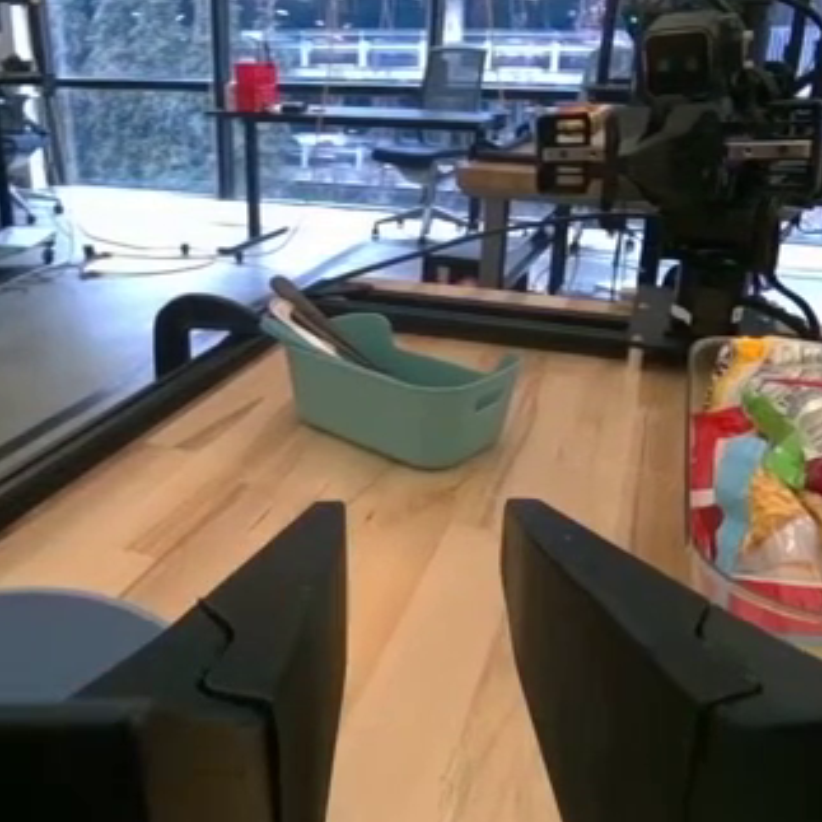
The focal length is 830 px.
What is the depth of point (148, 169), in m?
5.295
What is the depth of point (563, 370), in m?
0.692
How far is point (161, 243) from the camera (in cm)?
478.8
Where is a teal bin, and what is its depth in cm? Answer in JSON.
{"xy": [421, 413], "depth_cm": 49.8}
